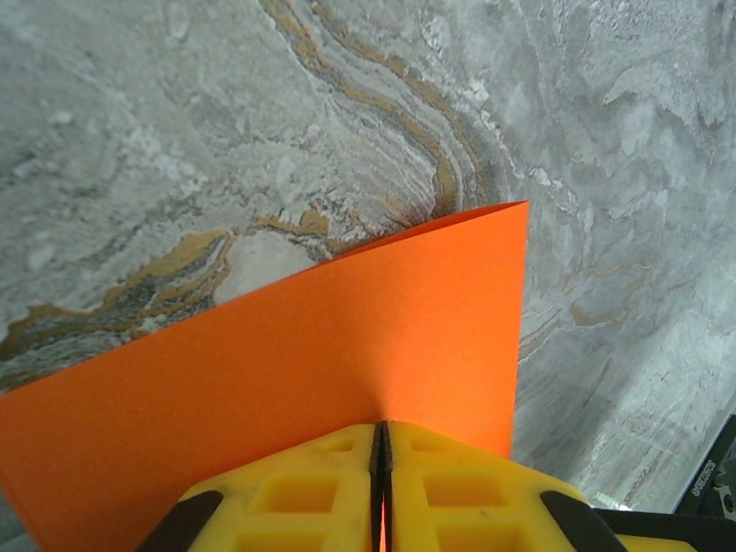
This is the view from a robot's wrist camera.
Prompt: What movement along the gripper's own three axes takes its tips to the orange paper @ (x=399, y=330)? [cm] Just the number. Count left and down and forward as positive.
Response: [-0.4, -2.4, 0.6]

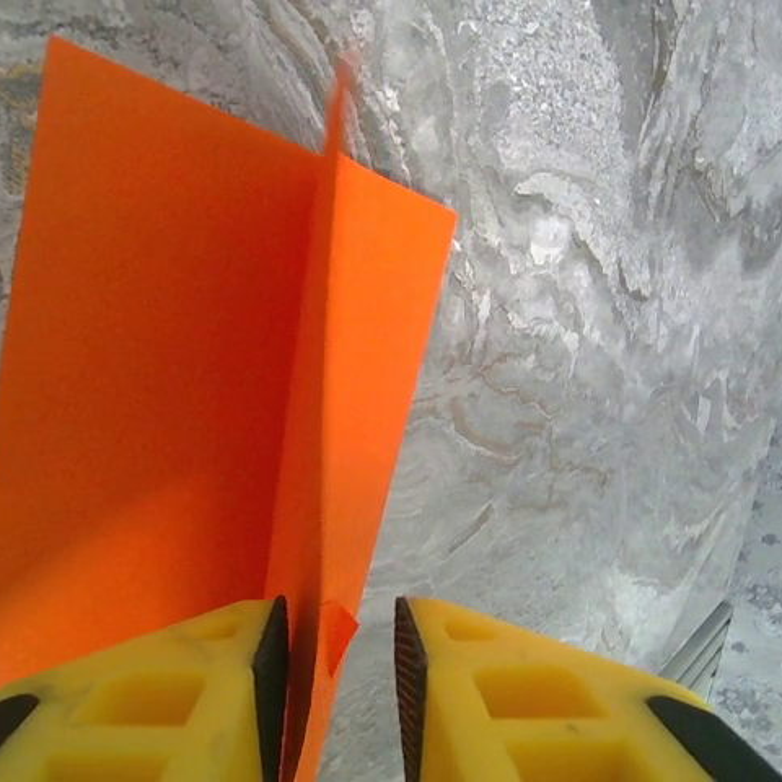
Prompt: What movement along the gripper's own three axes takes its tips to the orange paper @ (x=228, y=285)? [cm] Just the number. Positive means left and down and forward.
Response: [2.0, -4.0, 4.1]

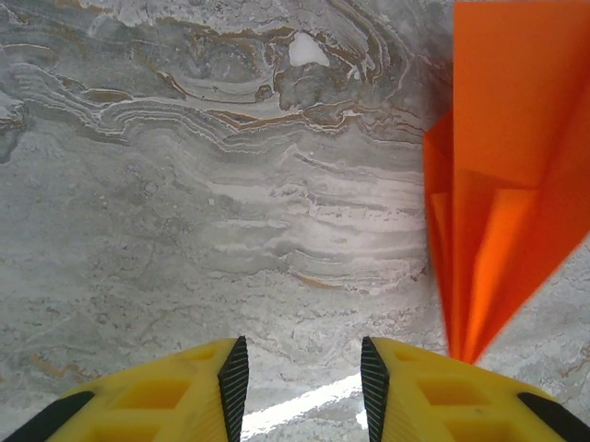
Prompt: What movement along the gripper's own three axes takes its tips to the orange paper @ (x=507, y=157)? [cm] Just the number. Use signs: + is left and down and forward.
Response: [-9.6, -2.6, 9.9]

